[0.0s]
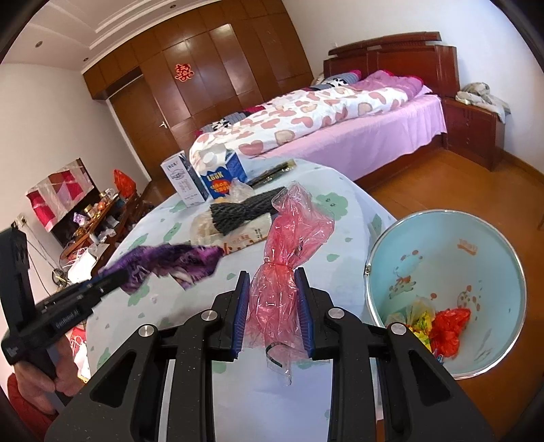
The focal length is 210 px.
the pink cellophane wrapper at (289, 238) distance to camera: 12.8 centimeters.
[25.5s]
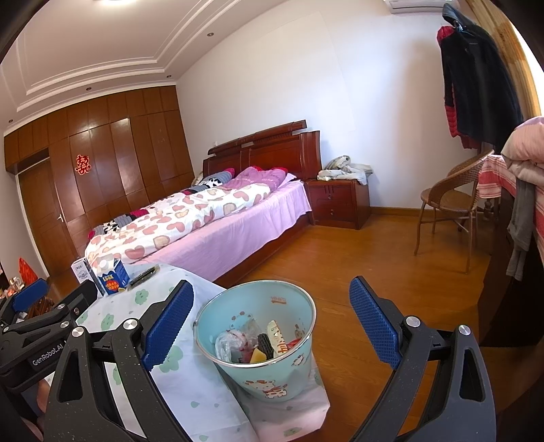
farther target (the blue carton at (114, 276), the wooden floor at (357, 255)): The wooden floor.
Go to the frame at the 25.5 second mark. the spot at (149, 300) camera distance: 41.4 centimeters.
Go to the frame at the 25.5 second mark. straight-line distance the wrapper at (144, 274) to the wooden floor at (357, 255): 139.6 centimeters.
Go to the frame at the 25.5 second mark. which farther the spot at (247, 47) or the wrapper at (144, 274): The spot at (247, 47).
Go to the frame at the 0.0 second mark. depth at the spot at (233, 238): 30.0 centimeters.
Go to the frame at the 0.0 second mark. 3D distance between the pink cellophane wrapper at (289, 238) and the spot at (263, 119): 126.9 centimeters.
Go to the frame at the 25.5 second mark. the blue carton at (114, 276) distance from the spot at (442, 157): 236.3 centimeters.
